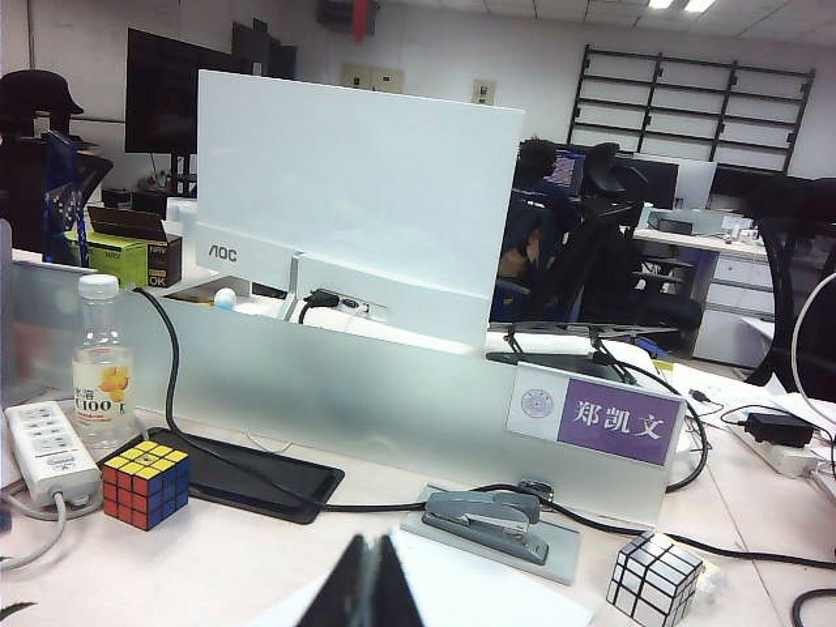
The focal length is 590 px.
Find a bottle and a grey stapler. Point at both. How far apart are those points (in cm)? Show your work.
Bottle: at (102, 359), depth ≈ 68.5 cm
Grey stapler: at (494, 521), depth ≈ 61.5 cm
Gap across the image ≈ 47.0 cm
Depth gap = 68.5 - 61.5 = 7.0 cm
Straight-line distance = sqrt(gap across the image^2 + depth gap^2) = sqrt(47.0^2 + 7.0^2) = 47.5 cm
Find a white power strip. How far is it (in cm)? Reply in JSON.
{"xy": [54, 460], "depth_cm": 59.7}
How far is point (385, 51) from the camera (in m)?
6.158
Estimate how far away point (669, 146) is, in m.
6.017
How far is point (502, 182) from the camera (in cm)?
75.3
